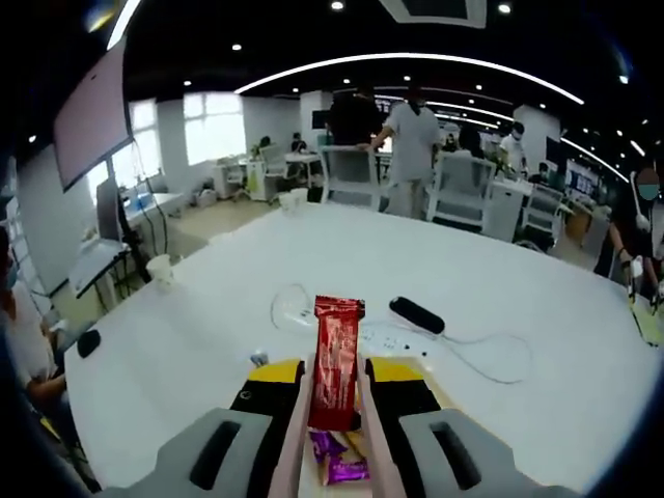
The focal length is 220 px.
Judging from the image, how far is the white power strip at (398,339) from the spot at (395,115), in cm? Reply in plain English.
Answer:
Going straight from the white power strip at (398,339) to the spot at (395,115) covers 160.2 cm.
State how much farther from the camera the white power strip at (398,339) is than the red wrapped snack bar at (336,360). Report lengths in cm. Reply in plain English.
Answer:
How much farther the white power strip at (398,339) is than the red wrapped snack bar at (336,360) from the camera: 22.5 cm.
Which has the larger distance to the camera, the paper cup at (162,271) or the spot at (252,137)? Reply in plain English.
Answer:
Of the paper cup at (162,271) and the spot at (252,137), the more remote from the camera is the spot at (252,137).
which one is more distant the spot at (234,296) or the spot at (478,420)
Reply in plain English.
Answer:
When the spot at (234,296) and the spot at (478,420) are compared by camera distance, the farther is the spot at (234,296).
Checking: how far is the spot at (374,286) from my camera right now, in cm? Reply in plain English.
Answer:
Along the camera's viewing axis, the spot at (374,286) is 48.1 cm out.
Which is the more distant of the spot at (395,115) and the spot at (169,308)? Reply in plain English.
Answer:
Of the spot at (395,115) and the spot at (169,308), the camera is farther from the spot at (395,115).
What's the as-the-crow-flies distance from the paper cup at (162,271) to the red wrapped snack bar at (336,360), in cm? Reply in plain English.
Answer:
Straight-line distance, the paper cup at (162,271) to the red wrapped snack bar at (336,360): 54.3 cm.
